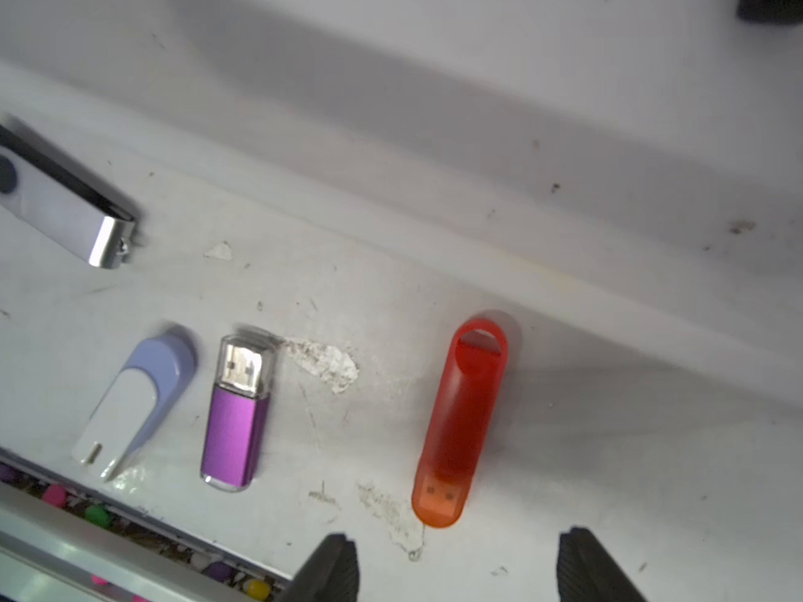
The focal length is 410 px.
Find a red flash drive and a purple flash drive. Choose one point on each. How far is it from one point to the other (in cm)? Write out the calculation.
Red flash drive: pixel (463, 424), depth ≈ 12.4 cm
Purple flash drive: pixel (238, 417), depth ≈ 13.6 cm
Gap in the image plane ≈ 7.4 cm
Depth gap = 13.6 − 12.4 = 1.2 cm
Straight-line distance = √(gap in the image plane² + depth gap²) = √(7.4² + 1.2²) = 7.5 cm
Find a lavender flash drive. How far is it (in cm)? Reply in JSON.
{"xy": [134, 406], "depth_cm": 13.8}
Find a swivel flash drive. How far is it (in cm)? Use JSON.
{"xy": [49, 193], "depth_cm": 12.8}
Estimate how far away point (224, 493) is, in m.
0.15
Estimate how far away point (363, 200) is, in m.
0.12
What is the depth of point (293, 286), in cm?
13.2
